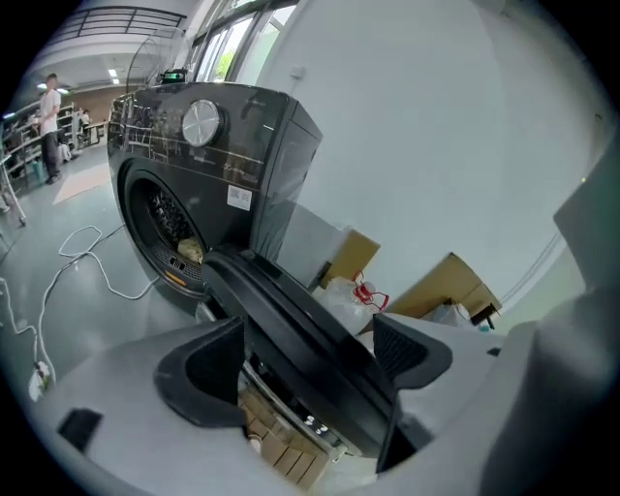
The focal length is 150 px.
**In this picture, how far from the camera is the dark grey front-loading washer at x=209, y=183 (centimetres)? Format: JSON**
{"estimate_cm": 19.2}

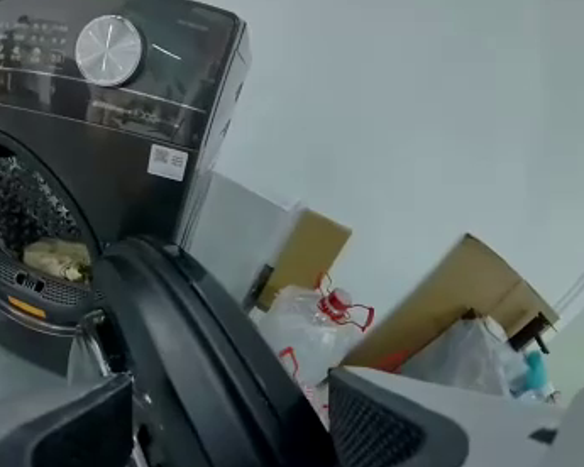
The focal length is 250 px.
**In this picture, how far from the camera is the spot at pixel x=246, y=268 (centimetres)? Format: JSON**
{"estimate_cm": 91.3}

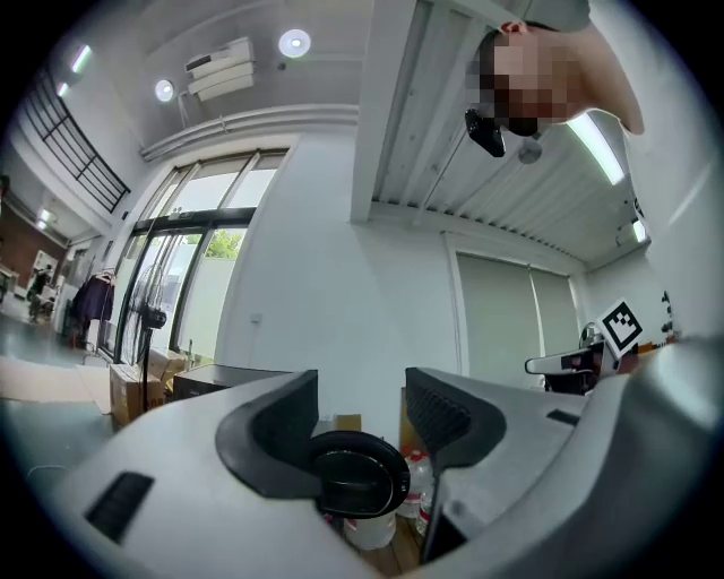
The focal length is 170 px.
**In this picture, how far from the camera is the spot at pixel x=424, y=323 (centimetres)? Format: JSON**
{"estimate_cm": 157.3}

